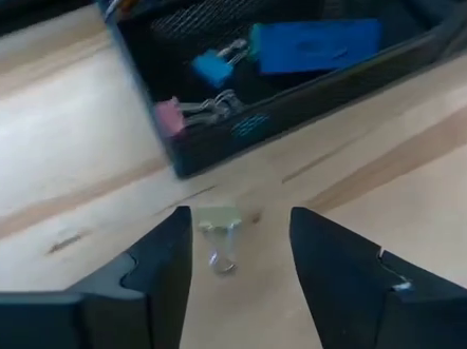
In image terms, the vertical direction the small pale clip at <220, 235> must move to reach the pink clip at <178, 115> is up.
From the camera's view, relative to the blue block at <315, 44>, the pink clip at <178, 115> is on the left.
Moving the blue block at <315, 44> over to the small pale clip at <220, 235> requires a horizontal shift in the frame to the left.
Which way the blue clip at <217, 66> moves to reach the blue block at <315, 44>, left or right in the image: right.
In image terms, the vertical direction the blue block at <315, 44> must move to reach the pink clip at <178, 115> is down.
